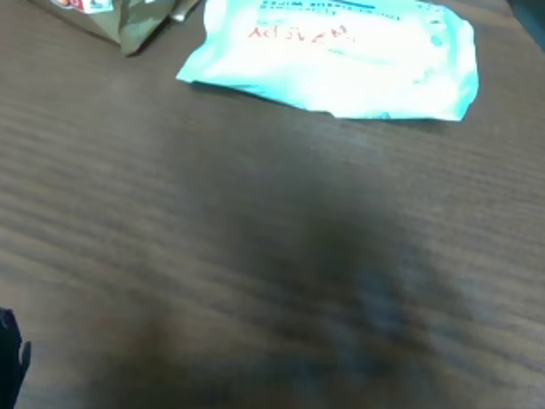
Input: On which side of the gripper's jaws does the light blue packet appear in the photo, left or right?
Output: Right.
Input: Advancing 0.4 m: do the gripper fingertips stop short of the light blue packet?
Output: No.
